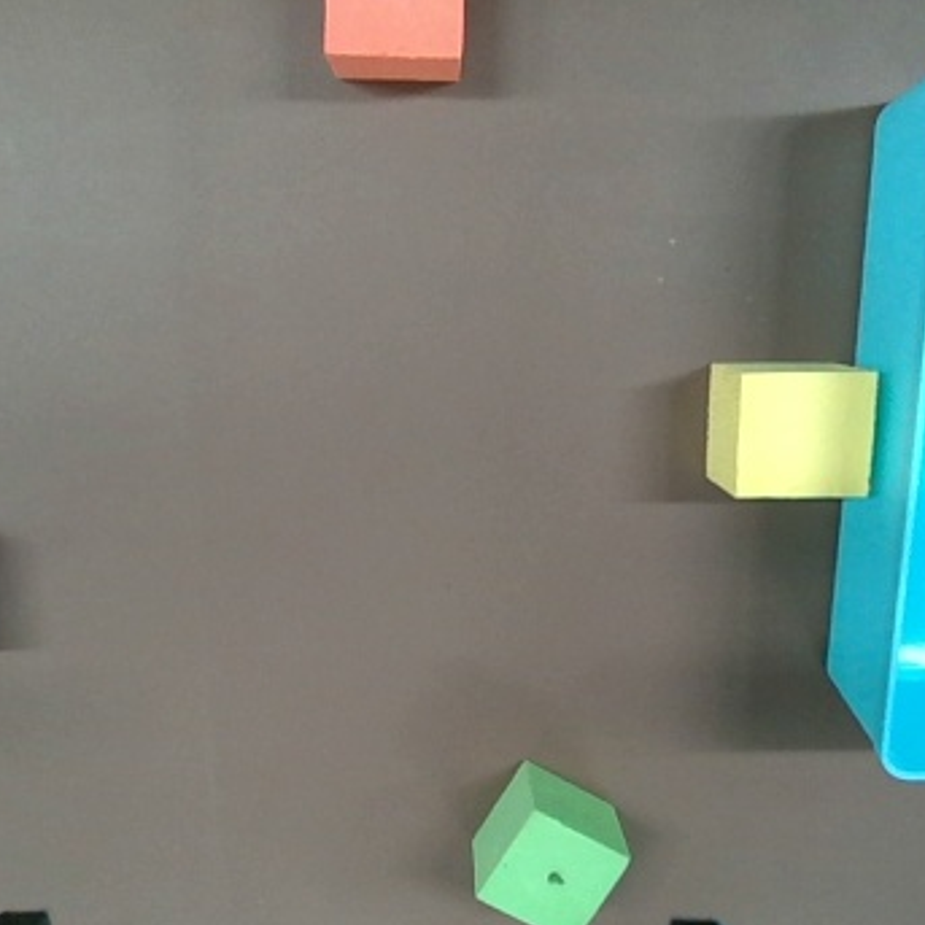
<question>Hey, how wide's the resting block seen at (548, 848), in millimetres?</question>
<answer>Close to 77 mm.</answer>
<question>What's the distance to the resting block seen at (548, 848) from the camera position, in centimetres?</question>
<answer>About 54.5 cm.</answer>
